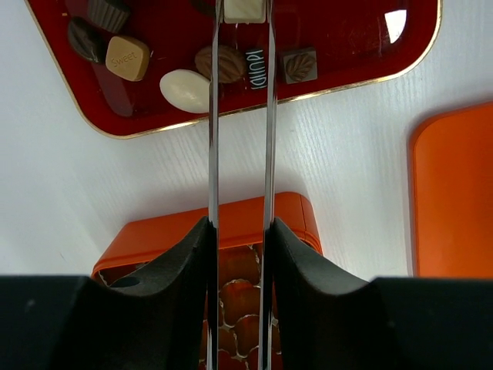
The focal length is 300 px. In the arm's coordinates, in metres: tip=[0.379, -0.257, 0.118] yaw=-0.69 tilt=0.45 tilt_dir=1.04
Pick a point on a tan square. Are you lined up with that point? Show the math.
Tan square: pixel (127, 58)
Spot straight below the gripper: (251, 156)
Offset right in the picture ≈ -0.083 m
Offset up in the picture ≈ 0.073 m
Picture right, in the arm's axes = (cos(yaw), sin(yaw)) = (cos(-0.69), sin(-0.69)) = (0.771, -0.637)
Picture up, in the arm's axes = (-sin(yaw), cos(yaw)) = (0.637, 0.771)
Move = offset right · picture right + offset up · picture up = -0.083 · (0.771, -0.637) + 0.073 · (0.637, 0.771) = (-0.017, 0.109) m
Goal = tip + move = (0.379, -0.257) + (-0.017, 0.109) = (0.362, -0.148) m
Length of the move = √((-0.017)² + 0.109²) = 0.110 m
Lined up (within 0.02 m)? 0.110 ≥ 0.02, so no
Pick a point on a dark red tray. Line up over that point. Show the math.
Dark red tray: pixel (347, 46)
Spot straight below the gripper: (251, 156)
Offset right in the picture ≈ 0.062 m
Offset up in the picture ≈ 0.080 m
Picture right, in the arm's axes = (cos(yaw), sin(yaw)) = (cos(-0.69), sin(-0.69)) = (0.771, -0.637)
Picture up, in the arm's axes = (-sin(yaw), cos(yaw)) = (0.637, 0.771)
Move = offset right · picture right + offset up · picture up = 0.062 · (0.771, -0.637) + 0.080 · (0.637, 0.771) = (0.099, 0.022) m
Goal = tip + move = (0.379, -0.257) + (0.099, 0.022) = (0.478, -0.235) m
Length of the move = √(0.099² + 0.022²) = 0.101 m
Already lined up (within 0.02 m)? 0.101 ≥ 0.02, so no
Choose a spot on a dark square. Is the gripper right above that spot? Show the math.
Dark square: pixel (298, 65)
Spot straight below the gripper: (251, 156)
Offset right in the picture ≈ 0.030 m
Offset up in the picture ≈ 0.069 m
Picture right, in the arm's axes = (cos(yaw), sin(yaw)) = (cos(-0.69), sin(-0.69)) = (0.771, -0.637)
Picture up, in the arm's axes = (-sin(yaw), cos(yaw)) = (0.637, 0.771)
Move = offset right · picture right + offset up · picture up = 0.030 · (0.771, -0.637) + 0.069 · (0.637, 0.771) = (0.067, 0.034) m
Goal = tip + move = (0.379, -0.257) + (0.067, 0.034) = (0.446, -0.223) m
Length of the move = √(0.067² + 0.034²) = 0.075 m
Lined up (within 0.02 m)? 0.075 ≥ 0.02, so no
